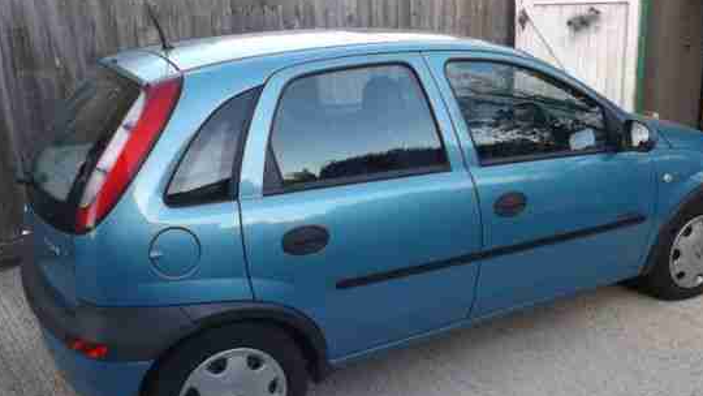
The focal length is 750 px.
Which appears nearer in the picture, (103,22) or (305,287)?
(305,287)

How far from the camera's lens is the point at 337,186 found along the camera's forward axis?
3.21m

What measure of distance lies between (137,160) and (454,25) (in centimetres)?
555

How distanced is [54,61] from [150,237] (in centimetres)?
352

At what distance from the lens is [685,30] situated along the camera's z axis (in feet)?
25.2

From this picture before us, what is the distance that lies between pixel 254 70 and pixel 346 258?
0.87 metres

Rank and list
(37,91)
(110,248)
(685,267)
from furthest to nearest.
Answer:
(37,91) → (685,267) → (110,248)

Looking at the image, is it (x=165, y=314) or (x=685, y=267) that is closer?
(x=165, y=314)

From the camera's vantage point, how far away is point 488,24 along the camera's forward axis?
8.05 meters

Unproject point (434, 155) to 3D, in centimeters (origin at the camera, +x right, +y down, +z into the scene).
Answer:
(38, -19, 347)

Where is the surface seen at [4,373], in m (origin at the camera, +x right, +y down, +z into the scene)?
(-1.91, 0.97, 4.20)

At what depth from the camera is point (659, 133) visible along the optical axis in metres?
4.31

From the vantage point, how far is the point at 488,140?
3630 millimetres

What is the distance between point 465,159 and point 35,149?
2.02 meters

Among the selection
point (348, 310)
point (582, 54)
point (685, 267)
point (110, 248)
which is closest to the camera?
point (110, 248)

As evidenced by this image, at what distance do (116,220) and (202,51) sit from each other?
982 mm

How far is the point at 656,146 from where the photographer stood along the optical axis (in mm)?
4175

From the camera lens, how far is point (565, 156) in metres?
3.82

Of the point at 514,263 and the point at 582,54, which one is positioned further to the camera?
the point at 582,54

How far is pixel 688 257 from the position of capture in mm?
4492

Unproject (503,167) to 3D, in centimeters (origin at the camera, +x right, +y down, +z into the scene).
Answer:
(73, -15, 362)

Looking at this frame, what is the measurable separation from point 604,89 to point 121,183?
19.7 ft

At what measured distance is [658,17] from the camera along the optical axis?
24.0ft
